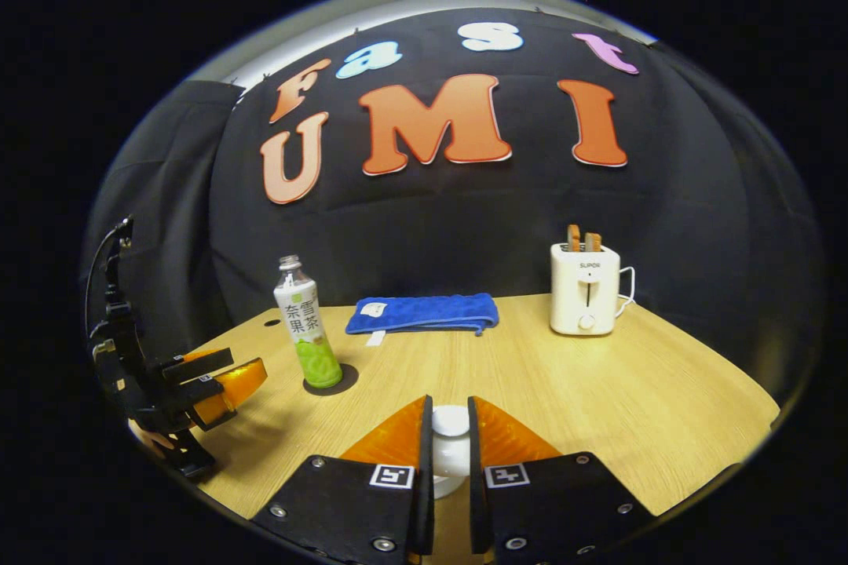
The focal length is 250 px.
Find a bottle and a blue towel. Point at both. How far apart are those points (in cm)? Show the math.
Bottle: at (296, 293), depth ~ 26.8 cm
Blue towel: at (425, 312), depth ~ 55.2 cm
Offset in the image plane ~ 14.5 cm
Depth offset = 55.2 - 26.8 = 28.4 cm
Straight-line distance = sqrt(offset in the image plane**2 + depth offset**2) = sqrt(14.5**2 + 28.4**2) = 31.9 cm
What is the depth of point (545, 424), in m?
0.218
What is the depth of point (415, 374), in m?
0.353
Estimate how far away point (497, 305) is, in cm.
62.2
